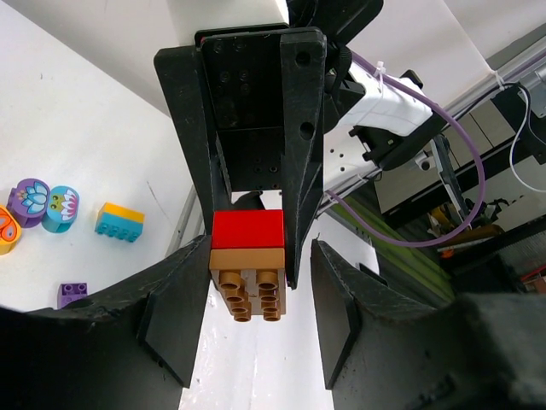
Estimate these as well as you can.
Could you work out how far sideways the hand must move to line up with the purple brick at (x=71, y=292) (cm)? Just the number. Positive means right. -26.0
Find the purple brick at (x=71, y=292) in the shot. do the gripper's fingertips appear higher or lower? higher
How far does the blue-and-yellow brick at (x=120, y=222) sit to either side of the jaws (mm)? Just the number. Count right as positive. -233
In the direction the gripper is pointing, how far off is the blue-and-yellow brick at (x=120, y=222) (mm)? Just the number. 229
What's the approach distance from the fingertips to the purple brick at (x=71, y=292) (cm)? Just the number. 10.7
